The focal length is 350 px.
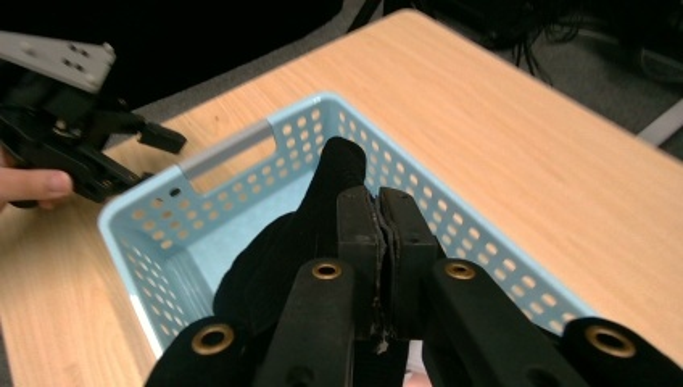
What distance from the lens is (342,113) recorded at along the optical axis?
31.0 centimetres

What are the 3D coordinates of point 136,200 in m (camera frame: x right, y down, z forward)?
(-0.149, 0.006, 0.253)

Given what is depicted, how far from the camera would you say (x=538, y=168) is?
1.190 ft

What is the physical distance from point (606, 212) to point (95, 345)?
463 millimetres

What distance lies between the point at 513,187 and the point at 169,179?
313 mm

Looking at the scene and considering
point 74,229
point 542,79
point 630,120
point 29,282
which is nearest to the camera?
point 29,282

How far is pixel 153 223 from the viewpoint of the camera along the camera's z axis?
10.83 inches

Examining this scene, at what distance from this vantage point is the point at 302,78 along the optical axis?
1.485 ft

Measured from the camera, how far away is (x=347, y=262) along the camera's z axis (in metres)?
0.079

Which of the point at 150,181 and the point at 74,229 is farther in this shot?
the point at 74,229

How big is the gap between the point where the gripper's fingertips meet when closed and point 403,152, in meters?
0.168

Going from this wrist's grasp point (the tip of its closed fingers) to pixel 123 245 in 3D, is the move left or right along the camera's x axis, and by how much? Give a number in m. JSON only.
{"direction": "left", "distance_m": 0.161}

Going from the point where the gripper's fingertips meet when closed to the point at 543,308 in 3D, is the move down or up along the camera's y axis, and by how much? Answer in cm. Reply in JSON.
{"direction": "down", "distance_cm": 6.8}

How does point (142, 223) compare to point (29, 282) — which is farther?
point (29, 282)

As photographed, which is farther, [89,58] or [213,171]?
[213,171]

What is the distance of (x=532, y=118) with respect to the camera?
15.89 inches

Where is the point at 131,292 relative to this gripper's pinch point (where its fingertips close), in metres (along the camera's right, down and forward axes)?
(-0.137, 0.054, 0.101)

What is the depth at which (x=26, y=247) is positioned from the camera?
1.065 feet

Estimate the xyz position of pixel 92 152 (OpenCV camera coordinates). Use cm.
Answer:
(-19.7, -3.2, 27.5)

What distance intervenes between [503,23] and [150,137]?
1.535 m

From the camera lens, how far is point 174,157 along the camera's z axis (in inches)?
15.26

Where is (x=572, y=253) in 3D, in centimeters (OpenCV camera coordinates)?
(20.6, 5.4, 30.9)

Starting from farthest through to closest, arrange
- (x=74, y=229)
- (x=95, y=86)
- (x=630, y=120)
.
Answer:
(x=630, y=120), (x=74, y=229), (x=95, y=86)

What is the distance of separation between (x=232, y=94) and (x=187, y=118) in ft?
0.207

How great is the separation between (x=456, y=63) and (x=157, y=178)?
388 millimetres

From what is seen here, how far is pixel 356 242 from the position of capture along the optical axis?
78 mm

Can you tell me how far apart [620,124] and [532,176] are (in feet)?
3.985
